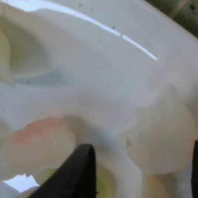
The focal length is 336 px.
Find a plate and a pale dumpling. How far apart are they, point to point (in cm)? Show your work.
Plate: at (109, 64), depth ≈ 16.0 cm
Pale dumpling: at (161, 142), depth ≈ 16.2 cm
Difference across the image ≈ 4.5 cm
Depth difference = 16.2 − 16.0 = 0.2 cm
Total distance = √(difference across the image² + depth difference²) = √(4.5² + 0.2²) = 4.5 cm
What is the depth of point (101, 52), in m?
0.16
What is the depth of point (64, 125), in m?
0.16
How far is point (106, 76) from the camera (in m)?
0.16
